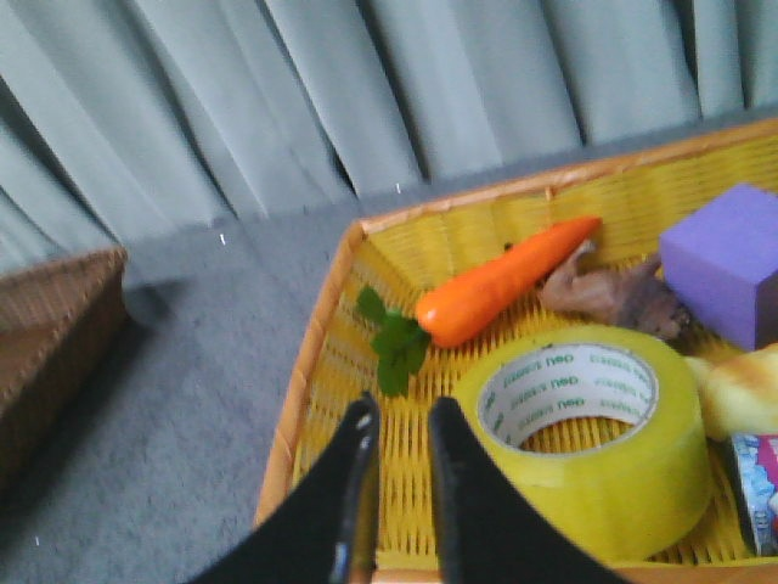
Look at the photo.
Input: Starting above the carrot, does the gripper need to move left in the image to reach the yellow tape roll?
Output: no
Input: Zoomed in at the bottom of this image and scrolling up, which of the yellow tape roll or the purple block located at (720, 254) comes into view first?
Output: the yellow tape roll
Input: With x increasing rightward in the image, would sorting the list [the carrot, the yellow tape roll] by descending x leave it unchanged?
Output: no
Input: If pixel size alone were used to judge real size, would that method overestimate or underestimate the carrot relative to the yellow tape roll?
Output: underestimate
